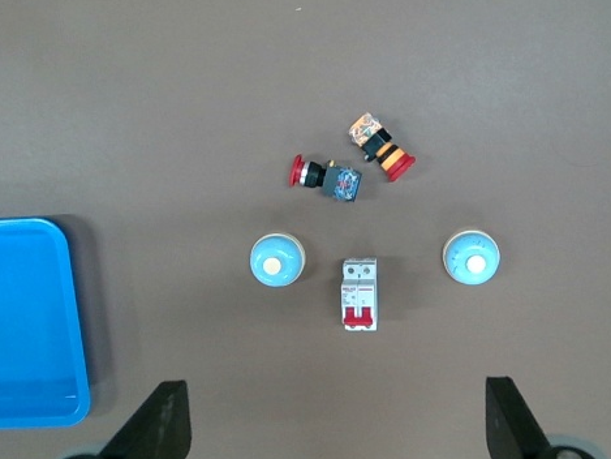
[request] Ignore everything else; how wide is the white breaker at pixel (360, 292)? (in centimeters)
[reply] Close to 3.8 cm.
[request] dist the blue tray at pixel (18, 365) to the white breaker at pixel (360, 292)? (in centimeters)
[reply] My estimate is 46.7 cm.
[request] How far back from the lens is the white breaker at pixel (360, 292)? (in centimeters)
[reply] About 54.0 cm from the camera.
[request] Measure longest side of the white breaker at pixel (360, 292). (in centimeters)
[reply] It comes to about 7.8 cm.
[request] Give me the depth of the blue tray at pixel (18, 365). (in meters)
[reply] I'd estimate 0.642 m.
